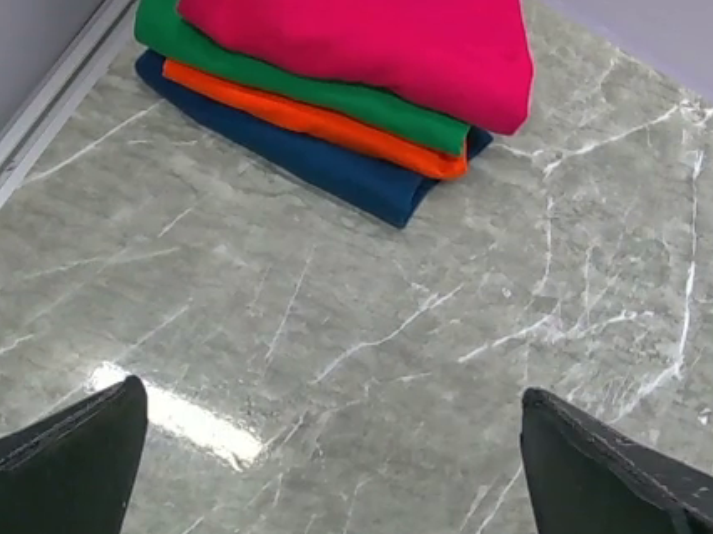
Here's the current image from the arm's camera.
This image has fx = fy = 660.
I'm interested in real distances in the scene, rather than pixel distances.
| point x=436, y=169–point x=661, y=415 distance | 0.24 m. |
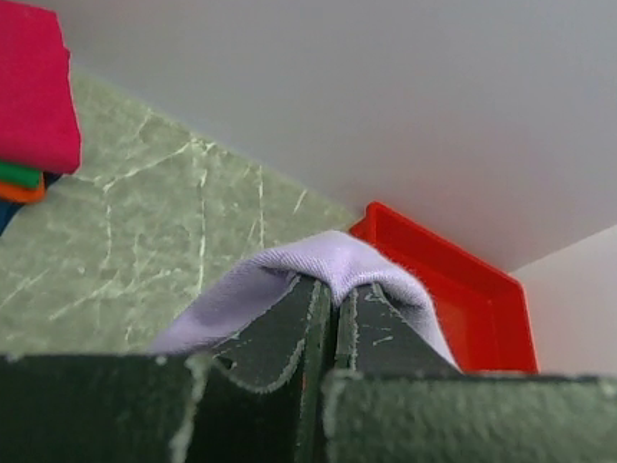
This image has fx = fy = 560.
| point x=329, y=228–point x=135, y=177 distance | 0.34 m. |
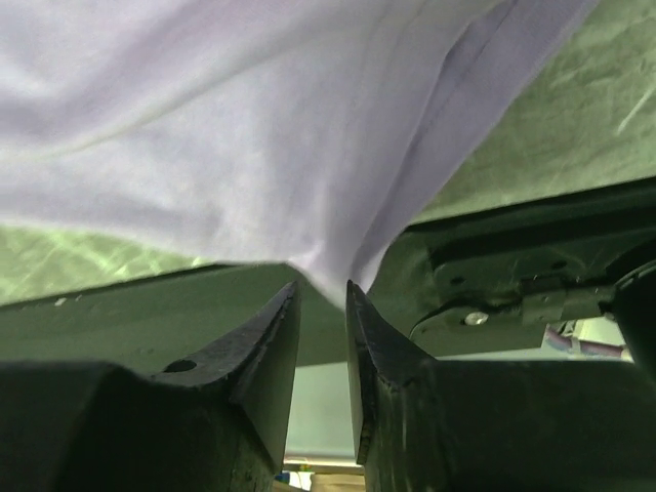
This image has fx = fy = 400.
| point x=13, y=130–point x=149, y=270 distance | 0.09 m. |
